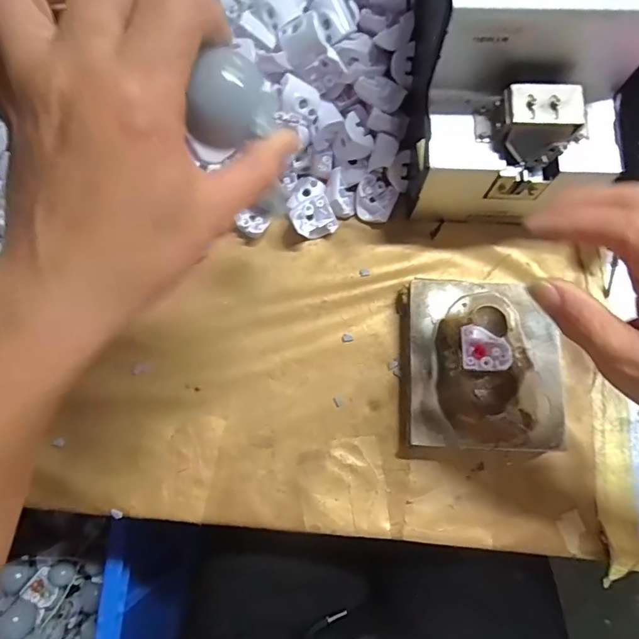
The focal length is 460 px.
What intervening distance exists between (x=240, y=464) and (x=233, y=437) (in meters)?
0.020

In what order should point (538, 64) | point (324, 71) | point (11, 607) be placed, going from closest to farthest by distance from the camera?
point (538, 64) → point (324, 71) → point (11, 607)

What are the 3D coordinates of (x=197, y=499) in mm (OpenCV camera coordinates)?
(-84, 125, 321)

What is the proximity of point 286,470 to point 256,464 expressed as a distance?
2.2cm

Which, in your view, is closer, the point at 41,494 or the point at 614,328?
the point at 614,328

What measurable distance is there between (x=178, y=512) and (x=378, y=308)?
20.3 cm

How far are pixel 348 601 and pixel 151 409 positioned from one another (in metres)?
0.232

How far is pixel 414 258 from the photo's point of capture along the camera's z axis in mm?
364

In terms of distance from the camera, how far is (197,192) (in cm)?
16.1

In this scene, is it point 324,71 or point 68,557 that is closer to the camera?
point 324,71

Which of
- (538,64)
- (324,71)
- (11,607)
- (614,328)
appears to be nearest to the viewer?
(614,328)

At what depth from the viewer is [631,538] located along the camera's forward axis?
1.006 feet

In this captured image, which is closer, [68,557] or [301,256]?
[301,256]

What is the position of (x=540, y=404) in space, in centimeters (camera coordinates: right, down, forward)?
(14.8, 5.7, 30.9)

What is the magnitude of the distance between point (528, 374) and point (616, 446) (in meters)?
0.084

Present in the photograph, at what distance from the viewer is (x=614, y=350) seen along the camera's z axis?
0.633ft

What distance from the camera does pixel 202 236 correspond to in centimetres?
16.7

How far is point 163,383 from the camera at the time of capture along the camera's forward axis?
1.109ft

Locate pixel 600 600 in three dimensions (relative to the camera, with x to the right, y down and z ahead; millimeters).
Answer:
(585, 585, 963)

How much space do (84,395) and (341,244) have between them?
8.71 inches

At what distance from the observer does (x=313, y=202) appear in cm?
34.9

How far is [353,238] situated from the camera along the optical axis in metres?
0.369

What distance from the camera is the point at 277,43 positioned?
13.54 inches
